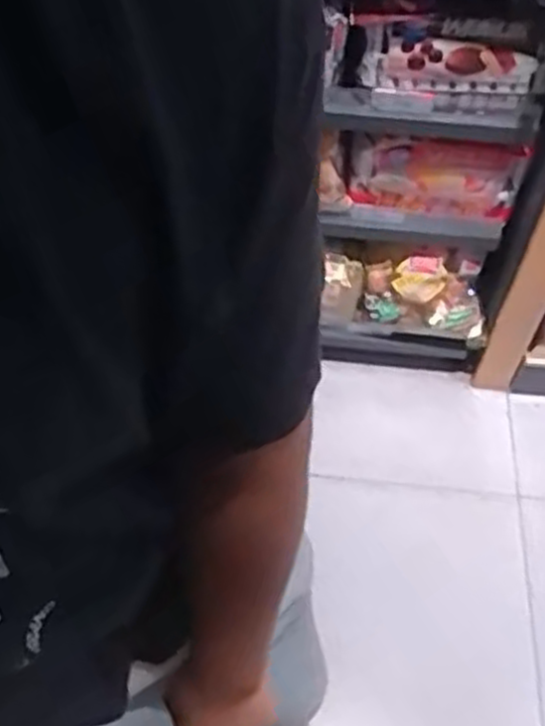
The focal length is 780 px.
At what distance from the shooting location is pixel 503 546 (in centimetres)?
155.6

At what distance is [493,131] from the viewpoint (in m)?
1.25

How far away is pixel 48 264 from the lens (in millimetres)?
257

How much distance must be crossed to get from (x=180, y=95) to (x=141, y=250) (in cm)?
5.5

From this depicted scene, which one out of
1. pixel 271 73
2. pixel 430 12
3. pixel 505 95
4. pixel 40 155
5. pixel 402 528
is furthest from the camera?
pixel 402 528

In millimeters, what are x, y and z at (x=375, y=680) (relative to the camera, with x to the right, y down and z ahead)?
(191, 583, 1504)

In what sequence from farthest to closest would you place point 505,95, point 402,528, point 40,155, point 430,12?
point 402,528 → point 505,95 → point 430,12 → point 40,155

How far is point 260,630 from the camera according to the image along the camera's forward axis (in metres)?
0.60

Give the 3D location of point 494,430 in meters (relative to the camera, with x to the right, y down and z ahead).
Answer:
(0.470, 0.141, 1.669)

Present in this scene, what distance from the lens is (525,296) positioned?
1470 mm

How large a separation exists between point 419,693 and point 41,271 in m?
1.42

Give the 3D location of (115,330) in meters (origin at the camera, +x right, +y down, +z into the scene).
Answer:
(-0.058, -0.012, 0.290)

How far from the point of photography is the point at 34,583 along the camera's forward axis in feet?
1.27

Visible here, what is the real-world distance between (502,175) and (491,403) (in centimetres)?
55.2

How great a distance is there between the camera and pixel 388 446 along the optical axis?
1.70 meters

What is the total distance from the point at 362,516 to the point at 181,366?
1.36 metres

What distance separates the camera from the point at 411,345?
5.446 ft

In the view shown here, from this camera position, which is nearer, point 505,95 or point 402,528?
point 505,95

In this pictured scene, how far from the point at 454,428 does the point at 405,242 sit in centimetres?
43.3

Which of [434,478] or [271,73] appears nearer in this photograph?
[271,73]

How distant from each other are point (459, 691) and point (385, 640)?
15.4 centimetres

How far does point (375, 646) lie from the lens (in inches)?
60.29
